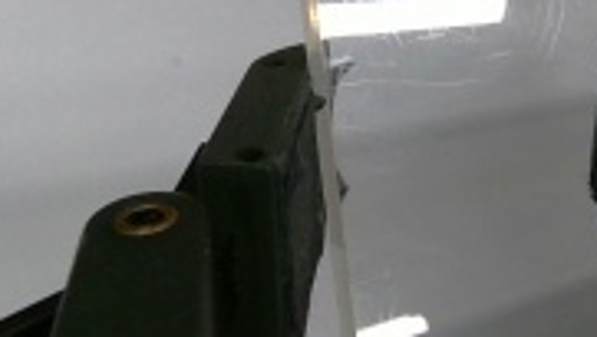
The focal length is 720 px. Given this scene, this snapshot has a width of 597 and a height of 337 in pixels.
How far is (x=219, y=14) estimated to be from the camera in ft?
0.867

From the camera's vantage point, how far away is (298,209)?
89mm

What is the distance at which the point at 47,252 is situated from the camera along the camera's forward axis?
0.216 m

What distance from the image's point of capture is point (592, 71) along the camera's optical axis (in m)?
0.126

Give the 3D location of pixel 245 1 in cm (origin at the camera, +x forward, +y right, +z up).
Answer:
(27.0, -1.9, 6.3)

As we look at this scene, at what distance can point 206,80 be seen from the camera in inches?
9.89

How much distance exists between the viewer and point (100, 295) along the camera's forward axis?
67 mm

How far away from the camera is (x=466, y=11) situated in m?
0.118

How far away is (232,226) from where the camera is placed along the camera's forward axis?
0.083 m

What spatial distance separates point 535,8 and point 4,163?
0.163 metres

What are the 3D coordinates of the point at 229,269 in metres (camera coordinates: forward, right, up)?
(0.085, -0.007, -0.011)

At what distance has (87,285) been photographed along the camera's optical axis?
0.224 feet

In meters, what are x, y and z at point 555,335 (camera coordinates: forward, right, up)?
(0.122, 0.045, -0.029)
